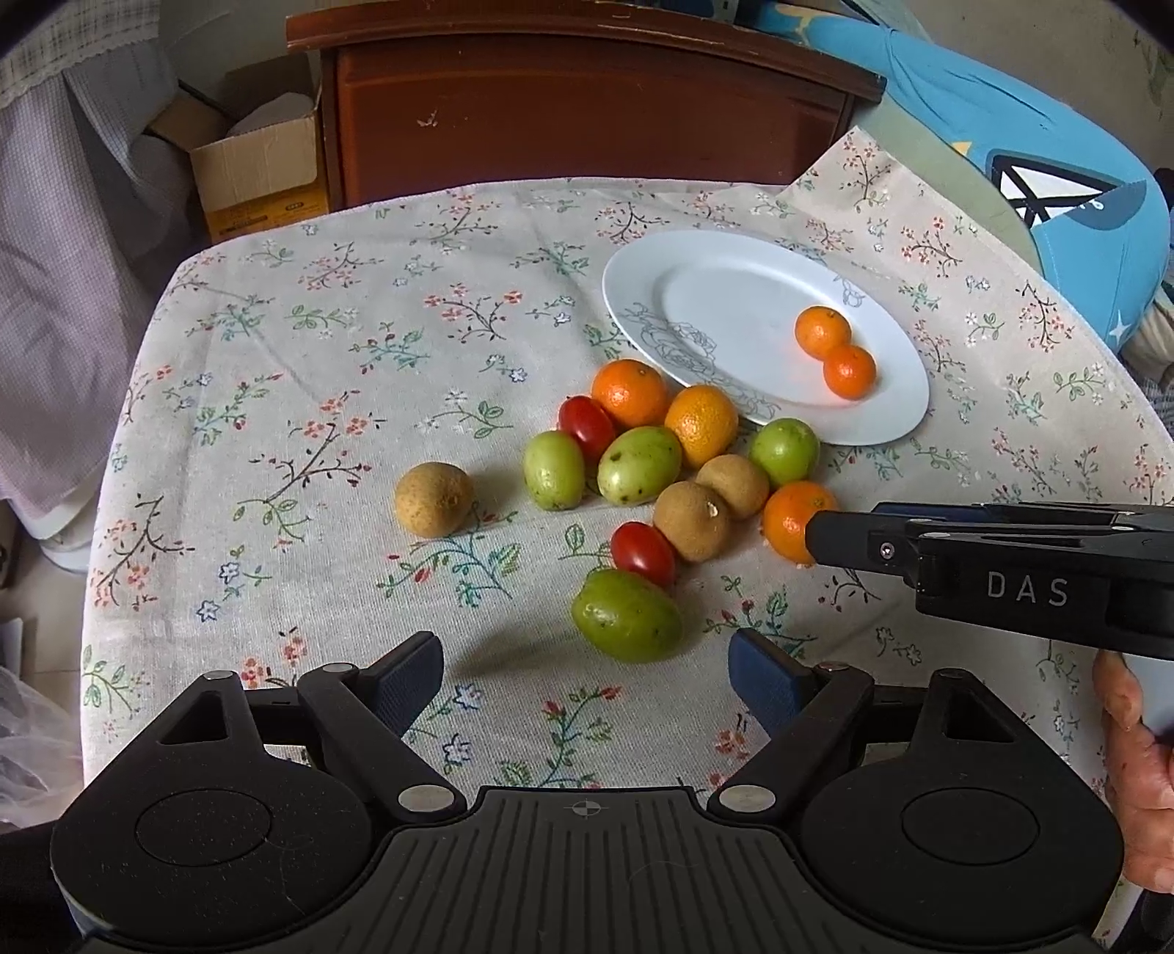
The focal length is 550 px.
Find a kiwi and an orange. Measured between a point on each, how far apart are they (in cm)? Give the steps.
Kiwi: pixel (690, 514), depth ≈ 18.9 cm
Orange: pixel (792, 505), depth ≈ 20.0 cm
Gap in the image plane ≈ 4.3 cm
Depth gap = 20.0 − 18.9 = 1.1 cm
Total distance = √(gap in the image plane² + depth gap²) = √(4.3² + 1.1²) = 4.4 cm
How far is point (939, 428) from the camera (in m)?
0.279
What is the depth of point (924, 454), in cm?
26.4
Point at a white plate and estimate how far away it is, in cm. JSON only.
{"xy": [711, 306], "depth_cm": 30.7}
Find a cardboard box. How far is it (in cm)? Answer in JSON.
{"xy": [258, 180], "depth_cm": 37.0}
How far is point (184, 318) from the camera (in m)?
0.254
